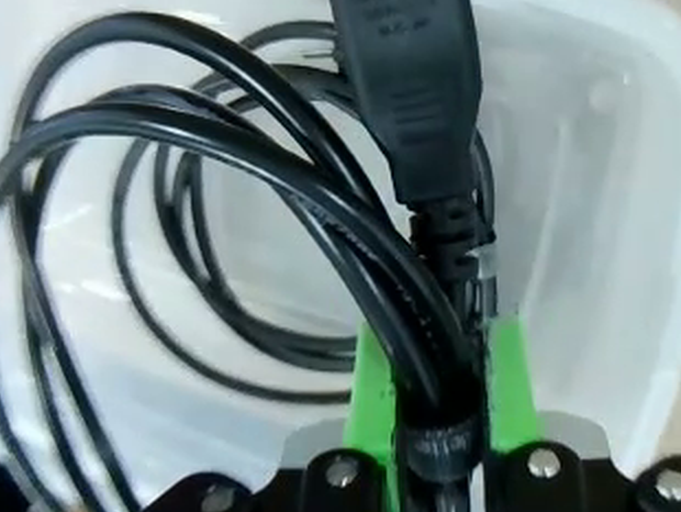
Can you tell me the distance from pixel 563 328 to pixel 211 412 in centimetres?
16.4

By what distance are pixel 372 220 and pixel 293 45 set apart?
206mm

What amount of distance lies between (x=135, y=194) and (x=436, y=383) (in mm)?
269

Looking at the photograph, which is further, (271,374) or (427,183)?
(271,374)

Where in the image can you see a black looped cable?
(427, 317)

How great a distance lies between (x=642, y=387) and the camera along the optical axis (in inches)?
7.53

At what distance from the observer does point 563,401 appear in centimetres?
32.5

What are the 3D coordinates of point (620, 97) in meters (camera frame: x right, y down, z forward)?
(0.103, -0.058, 0.277)

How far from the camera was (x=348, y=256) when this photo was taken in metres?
0.130

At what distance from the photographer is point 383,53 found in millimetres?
119

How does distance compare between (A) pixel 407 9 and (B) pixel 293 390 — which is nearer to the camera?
(A) pixel 407 9

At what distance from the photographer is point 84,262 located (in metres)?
0.398

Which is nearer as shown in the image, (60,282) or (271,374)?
(271,374)

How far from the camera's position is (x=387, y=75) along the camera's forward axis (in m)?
0.120

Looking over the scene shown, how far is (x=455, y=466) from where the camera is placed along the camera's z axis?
14.0 centimetres

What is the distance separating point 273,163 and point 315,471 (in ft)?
0.159

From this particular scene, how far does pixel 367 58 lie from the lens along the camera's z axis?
0.391 feet

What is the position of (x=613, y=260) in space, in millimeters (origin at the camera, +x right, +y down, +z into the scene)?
(106, 3, 298)
